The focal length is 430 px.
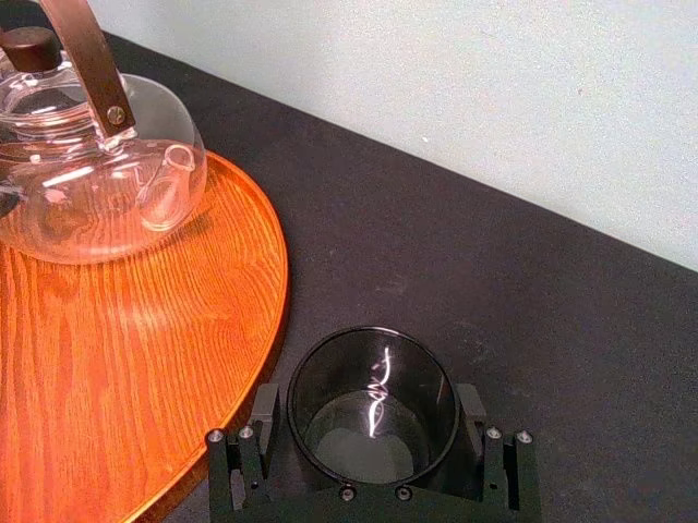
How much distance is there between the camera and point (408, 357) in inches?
7.35

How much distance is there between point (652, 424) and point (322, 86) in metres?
0.36

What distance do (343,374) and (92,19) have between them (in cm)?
20.0

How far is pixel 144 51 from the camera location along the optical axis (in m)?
0.52

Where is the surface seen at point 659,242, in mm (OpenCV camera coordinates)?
(214, -18, 296)

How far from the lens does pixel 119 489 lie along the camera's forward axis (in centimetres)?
18.8

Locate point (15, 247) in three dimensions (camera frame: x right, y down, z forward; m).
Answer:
(-0.207, -0.013, 0.263)

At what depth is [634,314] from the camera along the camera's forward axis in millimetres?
261

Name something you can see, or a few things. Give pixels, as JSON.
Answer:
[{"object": "glass", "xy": [371, 381]}]

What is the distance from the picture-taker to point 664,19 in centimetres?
22.8

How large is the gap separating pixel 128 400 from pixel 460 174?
0.934 ft

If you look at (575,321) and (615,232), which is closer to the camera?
(575,321)

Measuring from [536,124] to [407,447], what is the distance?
236mm

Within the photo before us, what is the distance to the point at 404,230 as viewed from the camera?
308 millimetres

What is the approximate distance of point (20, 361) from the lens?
231mm

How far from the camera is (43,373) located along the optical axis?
227mm

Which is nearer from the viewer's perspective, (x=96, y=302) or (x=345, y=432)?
(x=345, y=432)

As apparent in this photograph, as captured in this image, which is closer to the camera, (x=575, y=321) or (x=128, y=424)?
(x=128, y=424)
